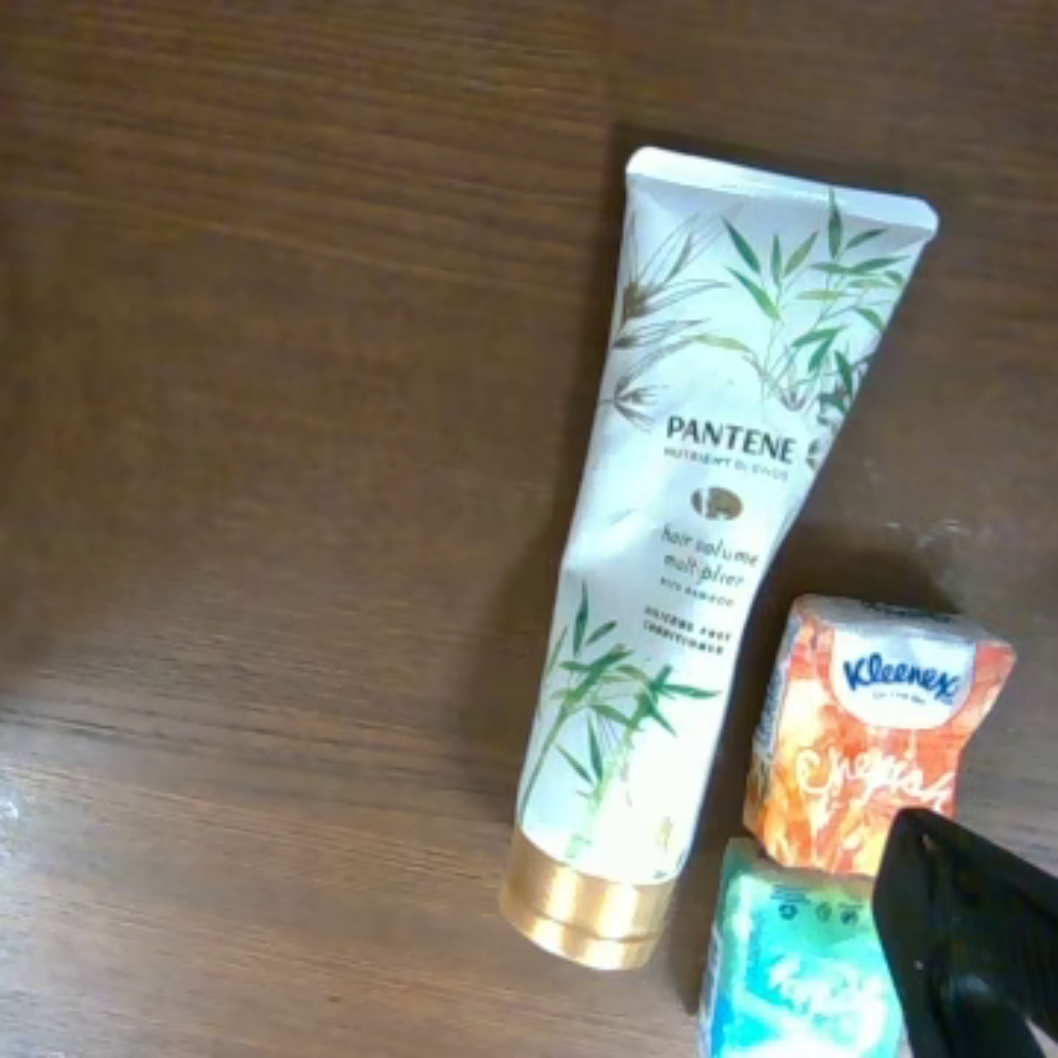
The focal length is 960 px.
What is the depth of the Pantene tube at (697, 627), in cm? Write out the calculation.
True size ≈ 21.3 cm
Endpoints: (632, 964), (785, 177)
Apparent size = √((785 - 632)² + (964 - 177)²) = 802 px
Distance from the camera = focal length × true size / apparent size = 960 × 21.3 / 802 = 25.5 cm
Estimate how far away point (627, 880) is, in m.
0.25
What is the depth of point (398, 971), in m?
0.32
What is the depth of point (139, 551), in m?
0.30
